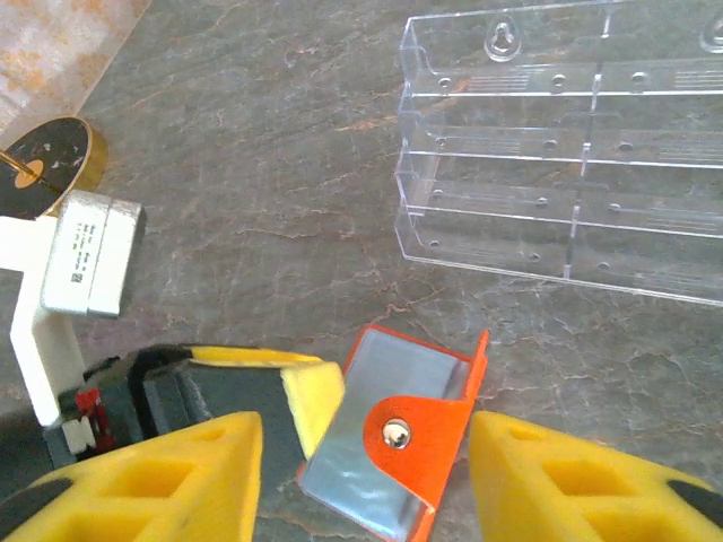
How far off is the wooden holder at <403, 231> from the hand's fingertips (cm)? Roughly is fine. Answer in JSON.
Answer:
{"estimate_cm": null}
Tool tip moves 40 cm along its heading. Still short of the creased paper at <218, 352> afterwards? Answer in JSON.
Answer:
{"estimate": null}
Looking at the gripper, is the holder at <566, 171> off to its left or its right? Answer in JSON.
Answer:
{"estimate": "right"}
